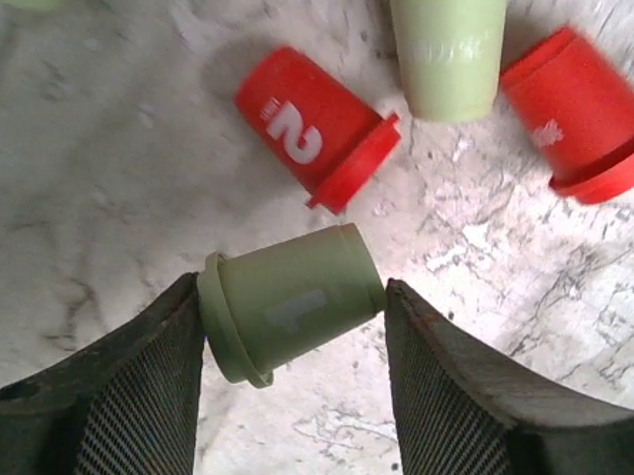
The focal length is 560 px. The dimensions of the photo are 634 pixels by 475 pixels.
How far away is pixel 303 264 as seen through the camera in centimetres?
13.3

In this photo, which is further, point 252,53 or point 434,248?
point 434,248

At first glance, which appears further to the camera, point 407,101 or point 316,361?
point 316,361

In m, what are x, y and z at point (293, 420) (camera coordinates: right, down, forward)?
(-0.009, 0.071, 0.220)

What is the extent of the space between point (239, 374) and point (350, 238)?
0.042 m

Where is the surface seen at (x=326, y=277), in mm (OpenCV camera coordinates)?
(2, 9, 132)

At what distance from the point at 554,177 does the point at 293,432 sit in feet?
0.446

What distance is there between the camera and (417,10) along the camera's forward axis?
13.6 centimetres

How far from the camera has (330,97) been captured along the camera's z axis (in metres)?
0.150

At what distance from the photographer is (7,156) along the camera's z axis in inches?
7.30

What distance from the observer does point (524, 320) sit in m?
0.198

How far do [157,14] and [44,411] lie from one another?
138mm

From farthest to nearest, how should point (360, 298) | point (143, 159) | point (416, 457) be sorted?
point (143, 159) → point (360, 298) → point (416, 457)

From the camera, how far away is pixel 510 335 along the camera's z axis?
20.1cm

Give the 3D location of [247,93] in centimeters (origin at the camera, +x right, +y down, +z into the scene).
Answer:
(-1.9, -4.0, 15.2)

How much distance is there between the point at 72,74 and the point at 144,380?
0.417 ft

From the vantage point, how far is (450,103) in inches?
5.85

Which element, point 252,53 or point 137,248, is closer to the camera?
point 252,53

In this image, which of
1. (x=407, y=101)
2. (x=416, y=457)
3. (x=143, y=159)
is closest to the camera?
(x=416, y=457)

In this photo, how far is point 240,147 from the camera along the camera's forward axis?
7.12 inches

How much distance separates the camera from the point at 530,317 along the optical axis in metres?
0.198

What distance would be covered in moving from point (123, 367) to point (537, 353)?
16.2 cm
